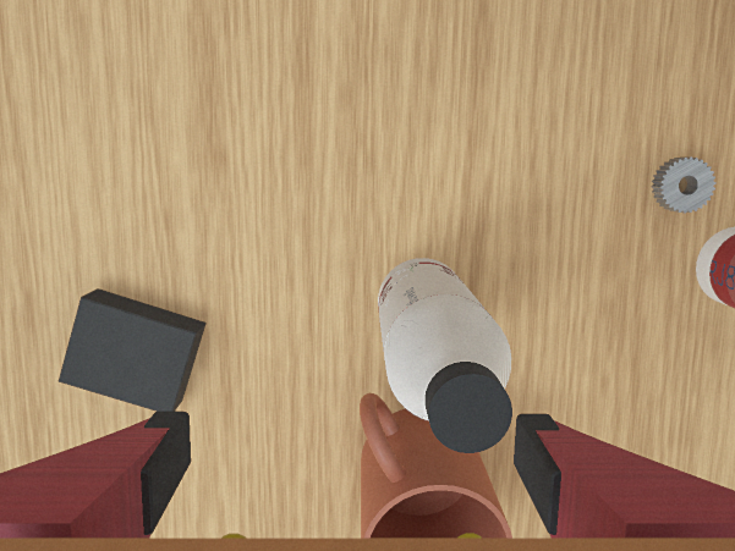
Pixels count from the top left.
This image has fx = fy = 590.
In the end effector frame, the vertical misalignment between the approach axis and the mug is 0.095 metres down.
The lateral offset of the box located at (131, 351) from the gripper fingertips is 0.135 metres left.
From the current fingertip position, the gear is reached by moving 0.207 metres right, 0.049 metres up and 0.220 metres forward.
